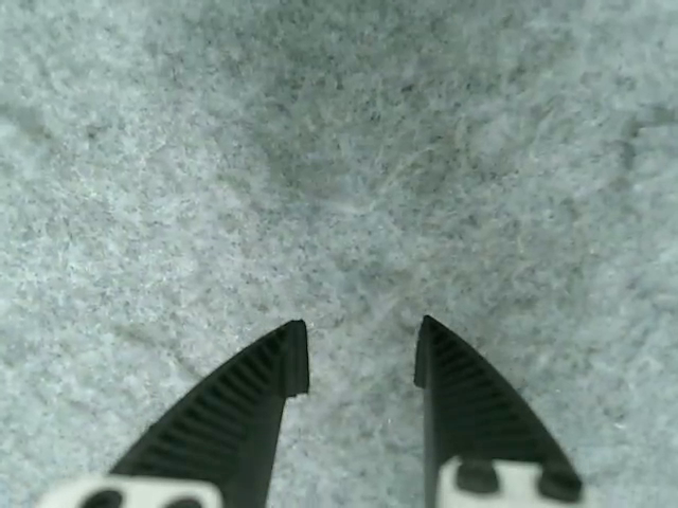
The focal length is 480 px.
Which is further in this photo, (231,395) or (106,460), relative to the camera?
(106,460)

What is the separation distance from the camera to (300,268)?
6.11 inches

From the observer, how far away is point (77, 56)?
0.128m

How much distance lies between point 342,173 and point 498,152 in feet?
0.151

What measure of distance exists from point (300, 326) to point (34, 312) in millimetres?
98

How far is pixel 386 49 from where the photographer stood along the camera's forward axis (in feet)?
0.422

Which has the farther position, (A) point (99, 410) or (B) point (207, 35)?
(A) point (99, 410)

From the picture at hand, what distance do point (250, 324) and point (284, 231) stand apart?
1.44 inches

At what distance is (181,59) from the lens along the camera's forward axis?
129mm

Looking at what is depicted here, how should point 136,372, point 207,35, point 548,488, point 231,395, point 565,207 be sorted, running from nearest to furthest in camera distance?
1. point 548,488
2. point 231,395
3. point 207,35
4. point 565,207
5. point 136,372

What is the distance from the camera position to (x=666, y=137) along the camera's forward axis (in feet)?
0.460

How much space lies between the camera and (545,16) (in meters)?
0.126

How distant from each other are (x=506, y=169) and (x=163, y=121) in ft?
0.330

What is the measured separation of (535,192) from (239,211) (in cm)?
9.1

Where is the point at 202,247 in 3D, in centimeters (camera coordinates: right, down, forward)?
(-4.3, -0.3, 15.1)

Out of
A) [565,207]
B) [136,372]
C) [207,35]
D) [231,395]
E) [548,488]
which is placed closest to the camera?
[548,488]

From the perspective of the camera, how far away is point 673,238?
0.505ft

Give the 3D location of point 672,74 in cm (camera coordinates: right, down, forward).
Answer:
(9.3, -5.0, 13.3)

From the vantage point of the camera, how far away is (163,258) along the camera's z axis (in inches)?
6.01

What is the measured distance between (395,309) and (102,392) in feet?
0.361

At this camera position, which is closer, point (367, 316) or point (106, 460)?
point (367, 316)

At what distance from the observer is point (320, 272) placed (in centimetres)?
15.6

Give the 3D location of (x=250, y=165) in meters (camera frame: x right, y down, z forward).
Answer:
(-0.026, -0.027, 0.141)
